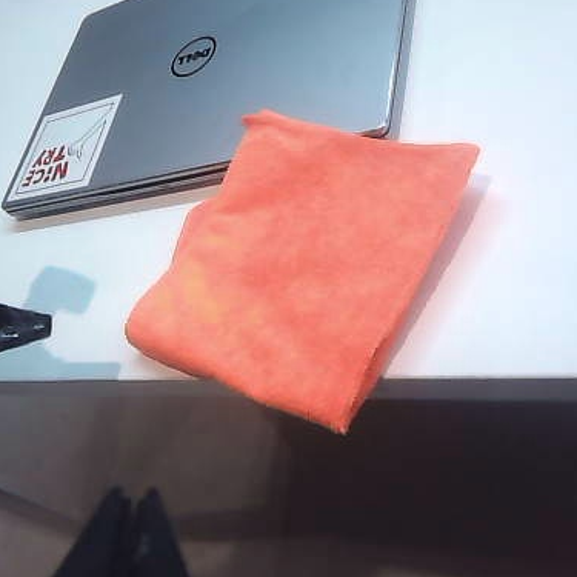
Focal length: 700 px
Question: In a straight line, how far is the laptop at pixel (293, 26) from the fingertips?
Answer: approximately 437 mm

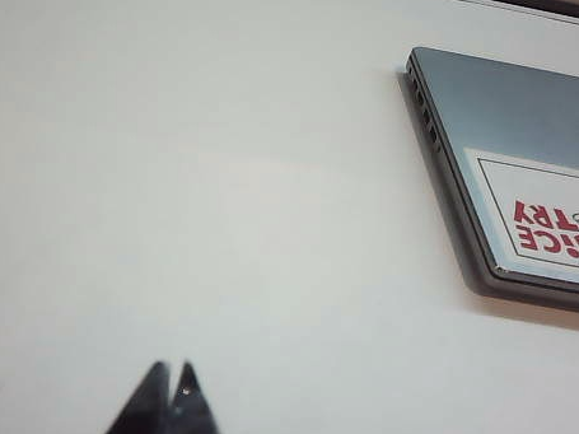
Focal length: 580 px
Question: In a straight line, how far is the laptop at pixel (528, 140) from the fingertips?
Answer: approximately 347 mm

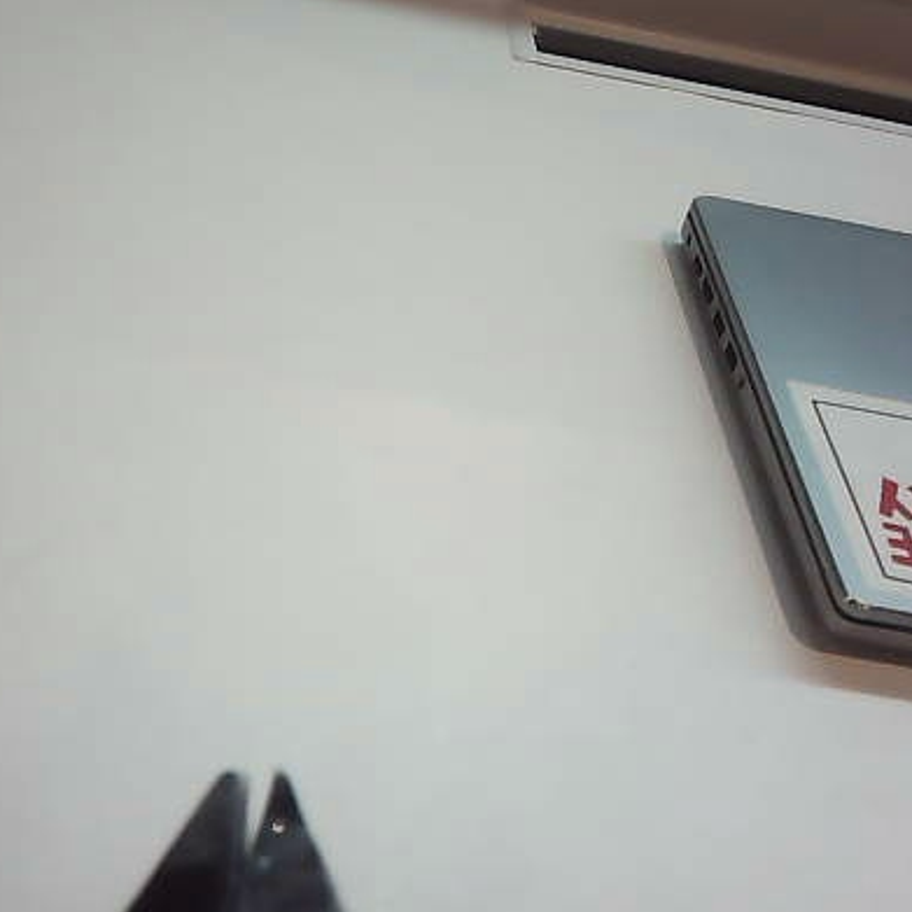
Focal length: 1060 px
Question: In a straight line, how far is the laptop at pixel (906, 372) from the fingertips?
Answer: approximately 344 mm

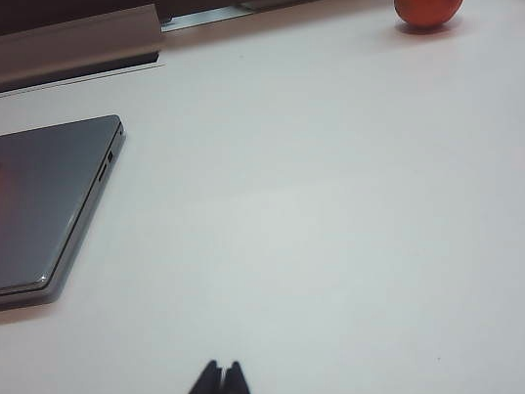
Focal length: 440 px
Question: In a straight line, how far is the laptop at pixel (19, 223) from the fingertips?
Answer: approximately 294 mm

